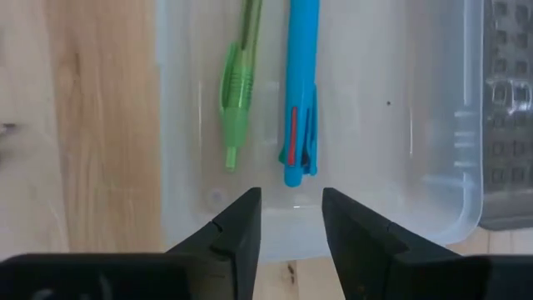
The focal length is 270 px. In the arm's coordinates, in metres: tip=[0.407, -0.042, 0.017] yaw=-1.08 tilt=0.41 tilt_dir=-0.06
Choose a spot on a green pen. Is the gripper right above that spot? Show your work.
Green pen: pixel (237, 77)
Going straight down, the gripper lands at: (276, 188)
Offset right in the image ≈ -0.021 m
Offset up in the image ≈ 0.051 m
Image right, in the arm's axes = (cos(yaw), sin(yaw)) = (cos(-1.08), sin(-1.08)) = (0.471, -0.882)
Image up, in the arm's axes = (-sin(yaw), cos(yaw)) = (0.882, 0.471)
Move = offset right · image right + offset up · image up = -0.021 · (0.471, -0.882) + 0.051 · (0.882, 0.471) = (0.035, 0.043) m
New position = tip + move = (0.407, -0.042) + (0.035, 0.043) = (0.442, 0.001) m
Distance to move = √(0.035² + 0.043²) = 0.055 m
Lined up (within 0.02 m)? 0.055 ≥ 0.02, so no
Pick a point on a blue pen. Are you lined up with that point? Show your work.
Blue pen: pixel (298, 152)
Going straight down, the gripper lands at: (276, 188)
Offset right in the image ≈ 0.006 m
Offset up in the image ≈ 0.018 m
Image right, in the arm's axes = (cos(yaw), sin(yaw)) = (cos(-1.08), sin(-1.08)) = (0.471, -0.882)
Image up, in the arm's axes = (-sin(yaw), cos(yaw)) = (0.882, 0.471)
Move = offset right · image right + offset up · image up = 0.006 · (0.471, -0.882) + 0.018 · (0.882, 0.471) = (0.019, 0.003) m
New position = tip + move = (0.407, -0.042) + (0.019, 0.003) = (0.426, -0.039) m
Distance to move = √(0.019² + 0.003²) = 0.019 m
Lined up (within 0.02 m)? 0.019 < 0.02, so yes
